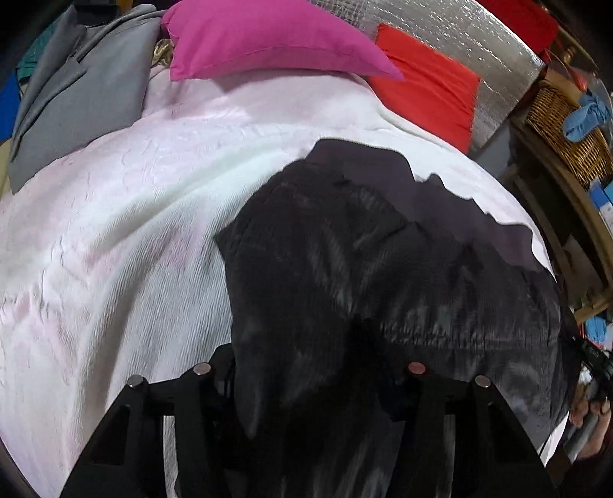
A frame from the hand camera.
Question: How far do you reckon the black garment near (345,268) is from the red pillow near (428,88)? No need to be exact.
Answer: About 72 centimetres.

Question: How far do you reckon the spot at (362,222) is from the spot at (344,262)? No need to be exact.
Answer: About 4 centimetres.

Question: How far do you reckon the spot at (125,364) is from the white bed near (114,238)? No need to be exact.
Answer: About 10 centimetres.

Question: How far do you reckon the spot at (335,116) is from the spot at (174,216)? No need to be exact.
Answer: About 31 centimetres.

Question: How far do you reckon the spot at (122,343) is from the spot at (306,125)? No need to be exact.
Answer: About 36 centimetres.

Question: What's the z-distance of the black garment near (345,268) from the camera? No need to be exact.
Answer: About 12 centimetres.

